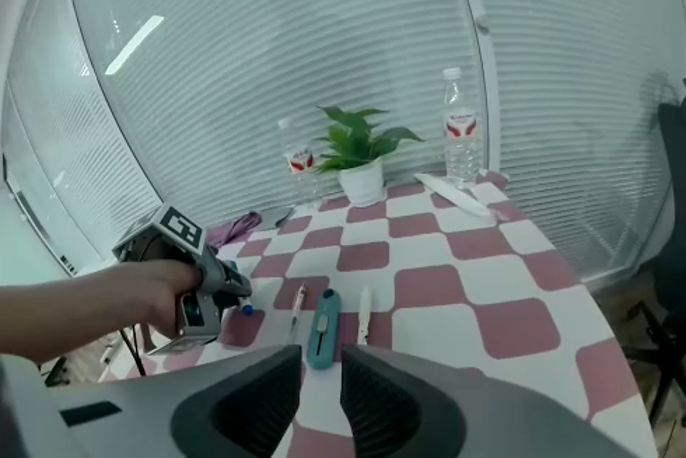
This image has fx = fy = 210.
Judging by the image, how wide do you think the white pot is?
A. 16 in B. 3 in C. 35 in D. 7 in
B.
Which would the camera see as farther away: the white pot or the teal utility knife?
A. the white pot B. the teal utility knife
A.
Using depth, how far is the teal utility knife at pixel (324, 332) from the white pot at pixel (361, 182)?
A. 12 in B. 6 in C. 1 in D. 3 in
A.
